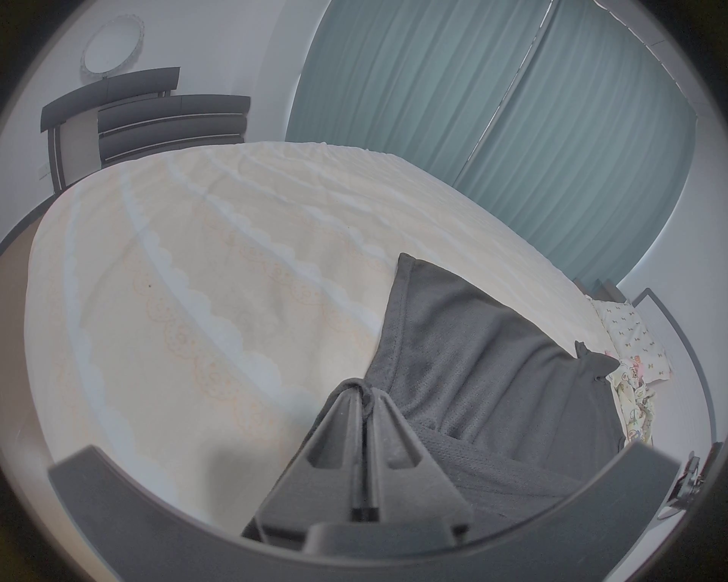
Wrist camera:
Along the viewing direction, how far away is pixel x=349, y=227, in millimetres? About 220 mm from the camera.
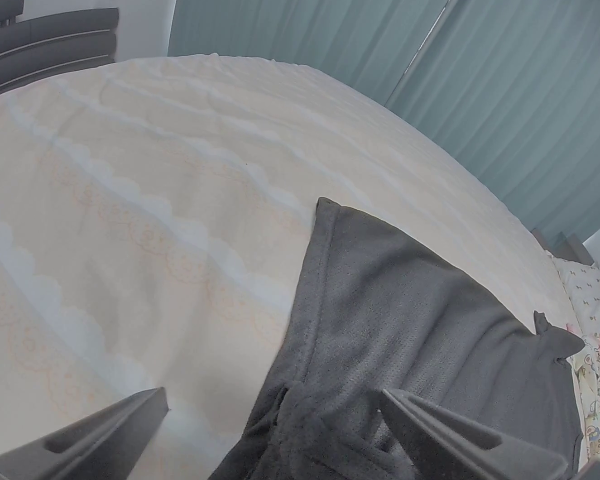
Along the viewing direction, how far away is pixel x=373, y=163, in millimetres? About 321 mm from the camera.
